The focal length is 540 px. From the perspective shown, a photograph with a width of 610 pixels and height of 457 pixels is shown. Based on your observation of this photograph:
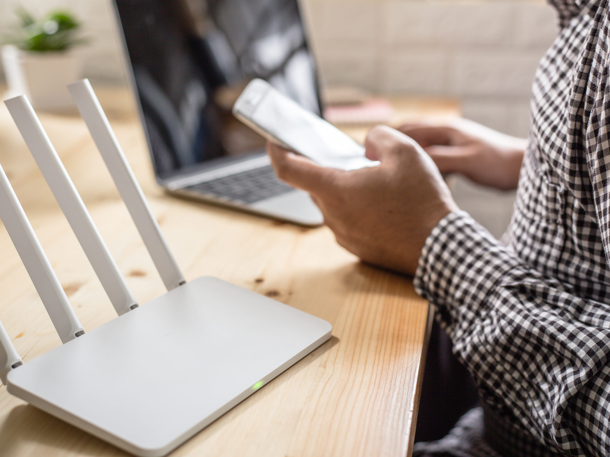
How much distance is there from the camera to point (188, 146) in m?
0.74

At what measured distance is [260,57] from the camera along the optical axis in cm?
85

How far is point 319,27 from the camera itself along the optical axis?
4.42ft

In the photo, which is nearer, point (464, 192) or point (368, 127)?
point (368, 127)

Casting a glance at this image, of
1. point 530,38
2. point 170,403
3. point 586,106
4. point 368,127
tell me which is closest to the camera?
point 170,403

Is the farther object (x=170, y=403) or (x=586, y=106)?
(x=586, y=106)

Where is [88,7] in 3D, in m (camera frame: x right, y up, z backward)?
(-0.54, 0.55, -1.35)

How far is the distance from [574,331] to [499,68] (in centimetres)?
105

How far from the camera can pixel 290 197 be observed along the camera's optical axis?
2.27ft

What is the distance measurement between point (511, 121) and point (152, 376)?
1.23m

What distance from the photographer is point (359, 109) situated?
3.59 ft

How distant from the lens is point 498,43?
128 centimetres

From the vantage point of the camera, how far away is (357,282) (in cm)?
50

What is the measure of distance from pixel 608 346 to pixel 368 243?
210 mm

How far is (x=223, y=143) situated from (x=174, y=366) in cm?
50

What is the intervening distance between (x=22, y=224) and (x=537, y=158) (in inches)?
16.4

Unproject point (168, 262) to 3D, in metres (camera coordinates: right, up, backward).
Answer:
(-0.11, -0.03, -0.44)

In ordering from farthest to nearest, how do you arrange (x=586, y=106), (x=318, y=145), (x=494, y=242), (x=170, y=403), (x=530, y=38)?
(x=530, y=38)
(x=318, y=145)
(x=494, y=242)
(x=586, y=106)
(x=170, y=403)

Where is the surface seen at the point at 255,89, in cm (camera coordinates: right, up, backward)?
(-5, 15, -57)

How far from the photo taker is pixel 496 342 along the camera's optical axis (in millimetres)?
430

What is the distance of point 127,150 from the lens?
0.88m

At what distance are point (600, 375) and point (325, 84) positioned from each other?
3.62 feet

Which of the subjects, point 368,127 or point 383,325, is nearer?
point 383,325
